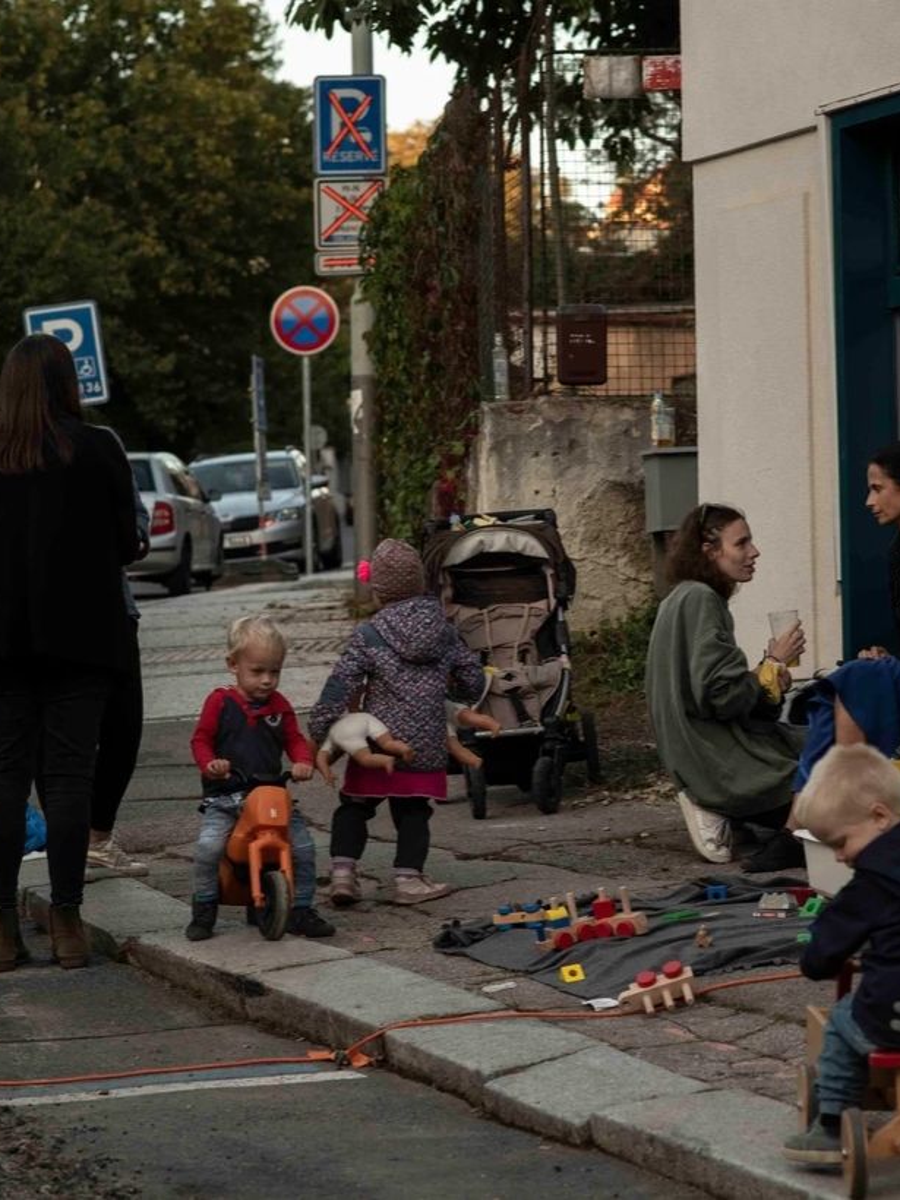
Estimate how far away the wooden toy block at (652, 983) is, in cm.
733.2
